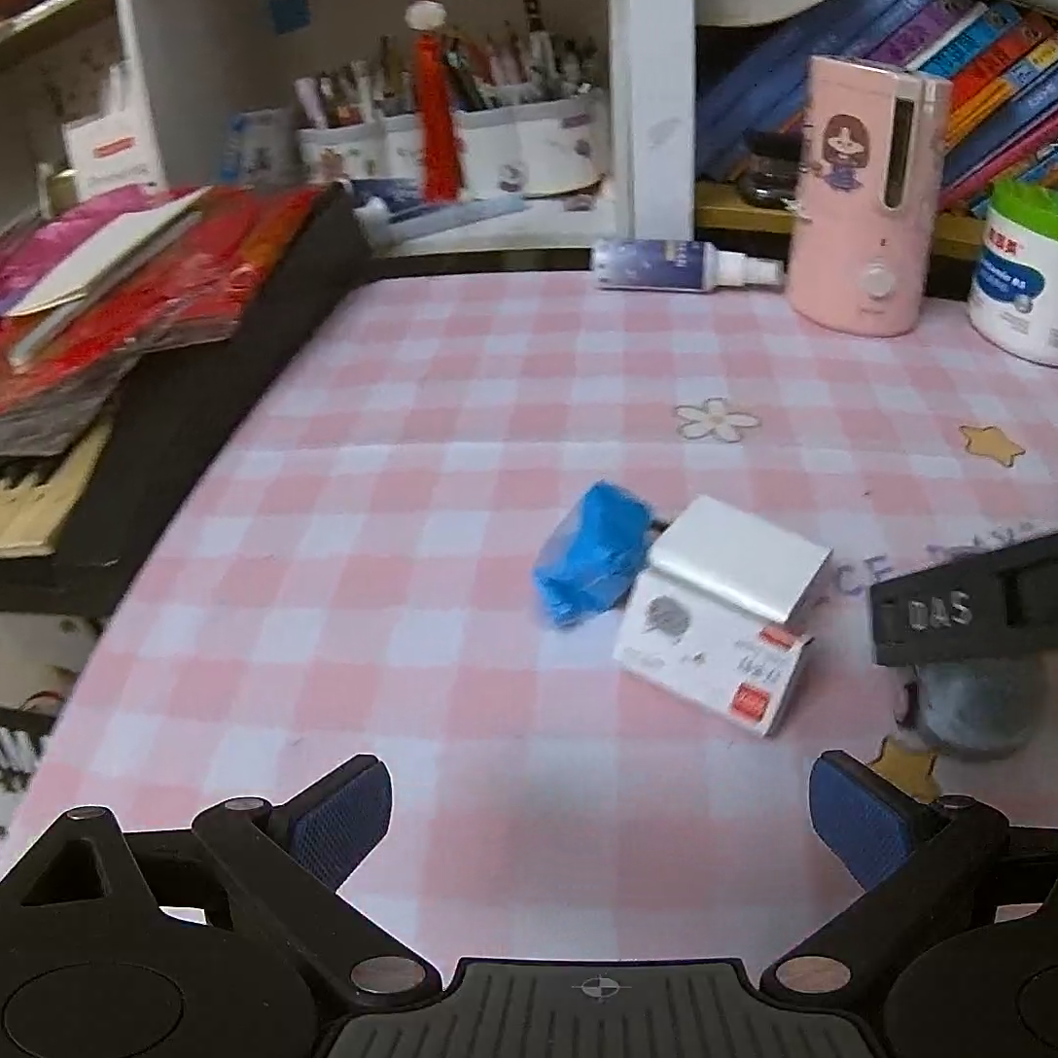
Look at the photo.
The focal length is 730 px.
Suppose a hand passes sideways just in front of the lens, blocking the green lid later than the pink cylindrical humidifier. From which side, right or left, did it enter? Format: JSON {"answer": "left"}
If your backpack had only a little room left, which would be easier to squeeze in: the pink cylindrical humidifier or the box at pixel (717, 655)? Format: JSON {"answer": "the box"}
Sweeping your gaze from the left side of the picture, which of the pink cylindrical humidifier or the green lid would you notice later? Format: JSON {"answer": "the green lid"}
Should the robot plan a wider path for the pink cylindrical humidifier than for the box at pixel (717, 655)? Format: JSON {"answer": "yes"}
